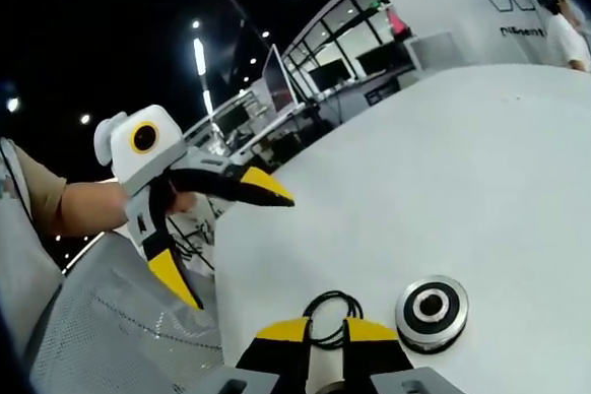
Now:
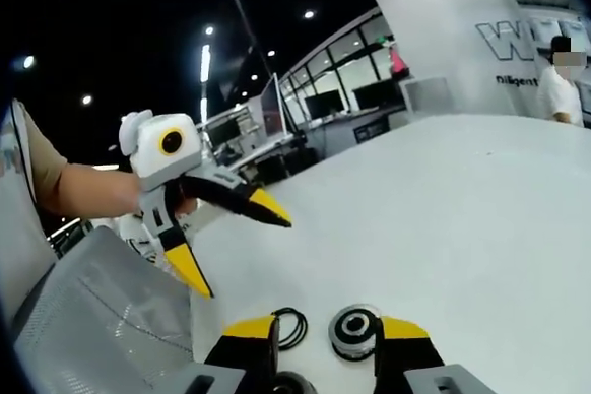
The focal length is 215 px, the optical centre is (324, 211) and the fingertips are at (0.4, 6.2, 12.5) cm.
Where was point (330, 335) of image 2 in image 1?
[397, 322]
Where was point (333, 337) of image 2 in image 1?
[402, 325]
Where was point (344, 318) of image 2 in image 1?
[415, 297]
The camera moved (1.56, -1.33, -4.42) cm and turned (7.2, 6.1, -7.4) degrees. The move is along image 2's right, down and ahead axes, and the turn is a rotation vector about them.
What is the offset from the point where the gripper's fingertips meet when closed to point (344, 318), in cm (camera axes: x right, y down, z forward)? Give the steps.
Same point in image 1: (415, 297)
Lens distortion: too large to triangulate
Depth by eye ≈ 14.6 cm
Right of the camera ≈ 1.5 cm
Down from the camera ≈ 8.0 cm
From the fingertips = (right, down, depth) - fingertips = (1.5, 8.0, 14.6) - (0.4, 6.2, 12.5) = (1.1, 1.8, 2.1) cm
Between the fingers? no
